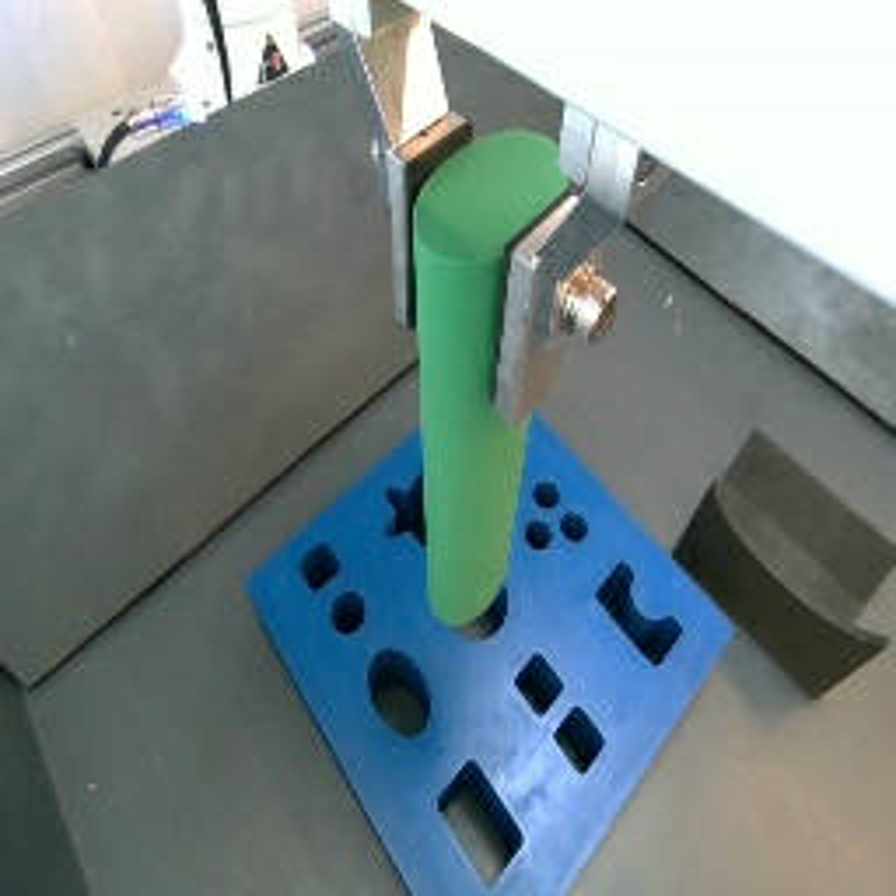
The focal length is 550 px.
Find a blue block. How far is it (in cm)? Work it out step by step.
Pixel: (526, 754)
Opposite edges: (352, 784), (637, 525)
Apparent size = sqrt((637 - 352)^2 + (784 - 525)^2) = 385 px
Real size: about 22.8 cm
Distance = focal length * real size / apparent size = 550 * 22.8 / 385 = 32.6 cm
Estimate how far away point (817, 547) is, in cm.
42.4
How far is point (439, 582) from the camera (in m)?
0.22
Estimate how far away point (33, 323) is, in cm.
35.1
